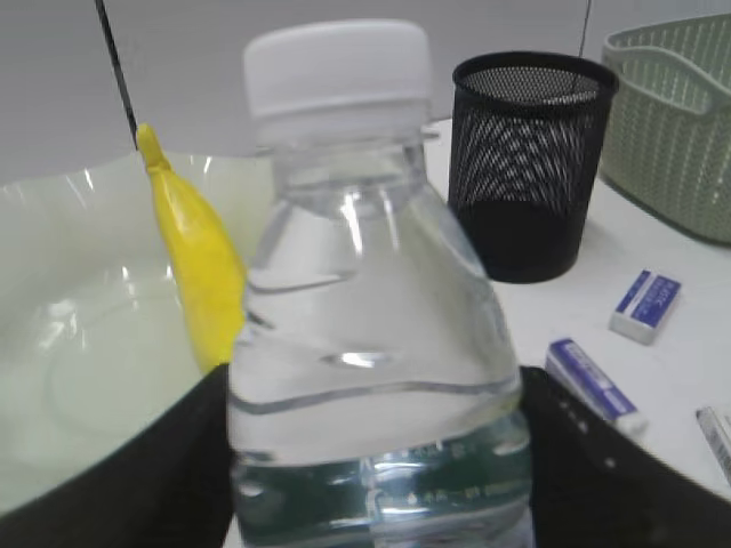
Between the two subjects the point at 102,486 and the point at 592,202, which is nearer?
the point at 102,486

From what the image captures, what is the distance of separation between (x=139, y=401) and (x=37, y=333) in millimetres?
75

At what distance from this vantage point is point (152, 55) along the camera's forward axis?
0.386 meters

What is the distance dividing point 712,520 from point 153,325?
26.9 centimetres

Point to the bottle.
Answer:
(354, 284)

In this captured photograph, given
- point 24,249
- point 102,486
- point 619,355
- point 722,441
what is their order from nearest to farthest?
point 102,486 → point 722,441 → point 619,355 → point 24,249

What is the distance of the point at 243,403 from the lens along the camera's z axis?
0.275 ft

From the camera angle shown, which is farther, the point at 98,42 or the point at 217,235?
the point at 98,42

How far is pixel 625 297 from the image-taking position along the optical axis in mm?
281

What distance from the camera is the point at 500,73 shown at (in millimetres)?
316

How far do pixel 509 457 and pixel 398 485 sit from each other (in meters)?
0.018

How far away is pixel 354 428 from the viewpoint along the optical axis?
79mm

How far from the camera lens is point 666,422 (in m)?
0.235

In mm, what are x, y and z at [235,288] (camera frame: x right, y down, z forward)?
(-57, 15, 246)

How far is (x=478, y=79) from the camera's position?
30.9cm

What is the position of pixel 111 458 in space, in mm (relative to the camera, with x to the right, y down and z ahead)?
(-37, 30, 82)

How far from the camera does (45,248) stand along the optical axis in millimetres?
297

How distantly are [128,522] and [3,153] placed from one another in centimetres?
39.2
